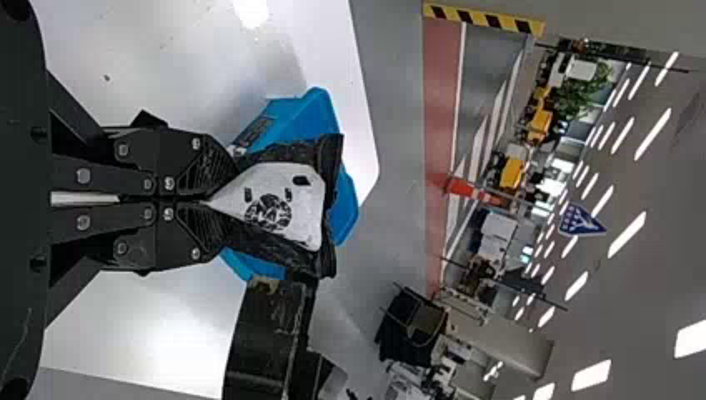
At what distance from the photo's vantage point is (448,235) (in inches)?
269.51

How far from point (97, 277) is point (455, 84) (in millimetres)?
3963

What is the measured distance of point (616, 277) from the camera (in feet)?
16.390

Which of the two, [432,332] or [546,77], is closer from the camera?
[432,332]

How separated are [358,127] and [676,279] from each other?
445.9cm

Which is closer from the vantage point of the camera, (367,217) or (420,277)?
(367,217)

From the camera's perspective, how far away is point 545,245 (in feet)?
29.020

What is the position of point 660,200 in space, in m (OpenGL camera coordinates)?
(4.047, -0.029, -4.706)

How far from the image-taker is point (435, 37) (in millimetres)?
2937

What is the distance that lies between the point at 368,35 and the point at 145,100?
1972 millimetres

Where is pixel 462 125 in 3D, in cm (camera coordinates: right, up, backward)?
(143.2, 96.1, -474.4)

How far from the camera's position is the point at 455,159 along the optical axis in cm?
511.4

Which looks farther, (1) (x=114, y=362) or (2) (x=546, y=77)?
(2) (x=546, y=77)

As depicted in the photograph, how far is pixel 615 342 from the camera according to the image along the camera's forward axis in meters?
4.258

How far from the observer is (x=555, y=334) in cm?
636.8

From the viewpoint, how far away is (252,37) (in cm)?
42.3

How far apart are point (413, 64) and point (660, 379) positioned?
11.619ft

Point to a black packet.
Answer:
[275, 200]
